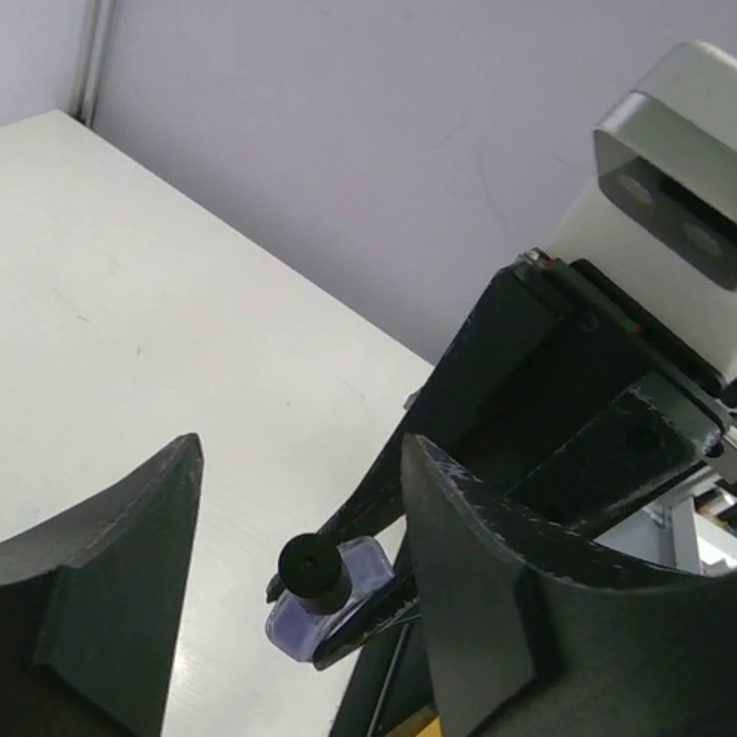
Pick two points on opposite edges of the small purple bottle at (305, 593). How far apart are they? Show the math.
Actual span ≈ 3.9 cm
Edges: (267, 633), (362, 537)
Span in the image = sqrt((362 - 267)^2 + (633 - 537)^2) = 135 px
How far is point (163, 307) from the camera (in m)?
0.696
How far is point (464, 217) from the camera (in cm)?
75.8
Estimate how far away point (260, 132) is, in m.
0.803
